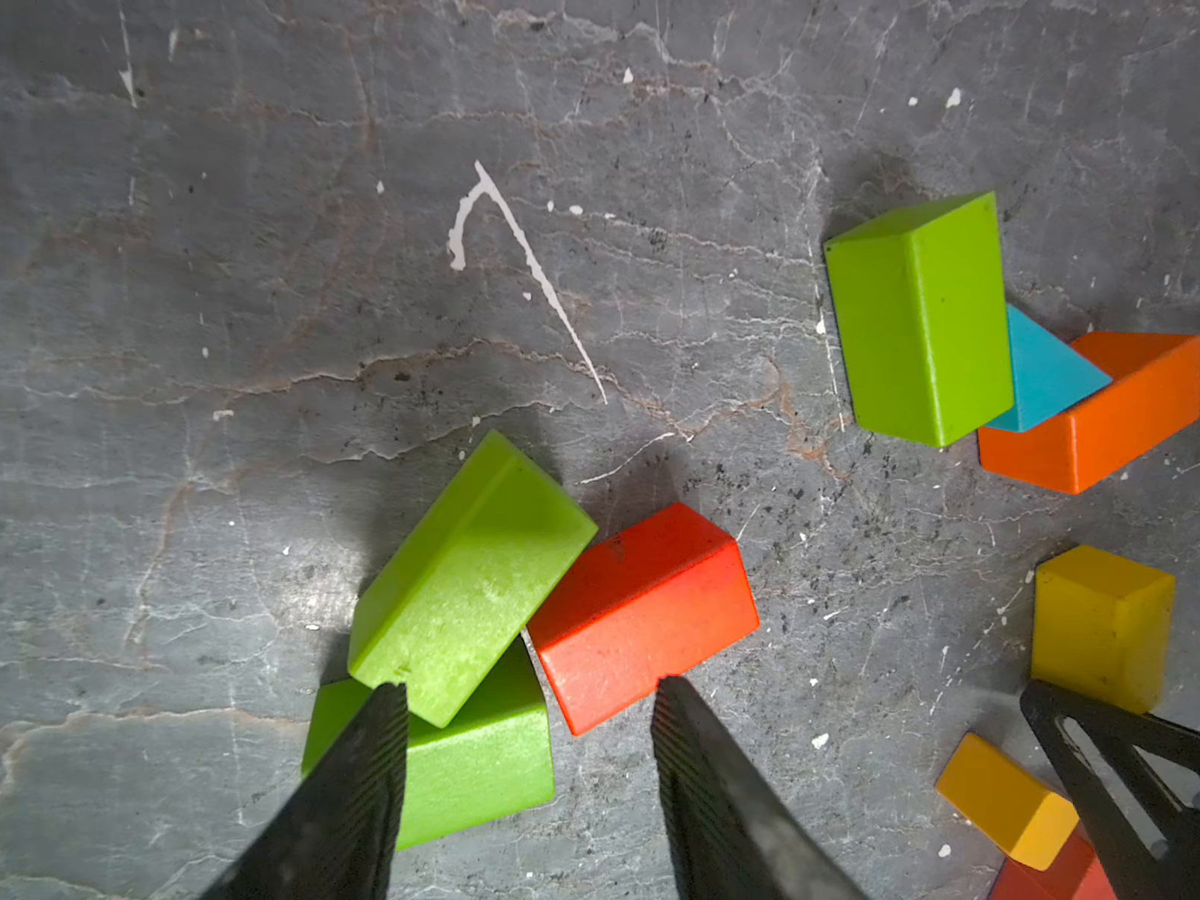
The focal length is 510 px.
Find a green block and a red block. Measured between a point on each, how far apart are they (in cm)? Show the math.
Green block: pixel (915, 267), depth: about 13.2 cm
Red block: pixel (649, 604), depth: about 13.1 cm
Offset in the image plane: about 10.8 cm
Depth offset = 13.2 - 13.1 = 0.1 cm
Distance = sqrt(offset in the image plane^2 + depth offset^2) = sqrt(10.8^2 + 0.1^2) = 10.8 cm
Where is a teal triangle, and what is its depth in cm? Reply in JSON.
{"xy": [1054, 379], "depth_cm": 15.2}
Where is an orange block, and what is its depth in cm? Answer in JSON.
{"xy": [1039, 463], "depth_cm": 17.1}
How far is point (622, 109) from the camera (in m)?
0.134
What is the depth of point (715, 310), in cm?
15.2
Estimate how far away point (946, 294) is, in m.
0.135
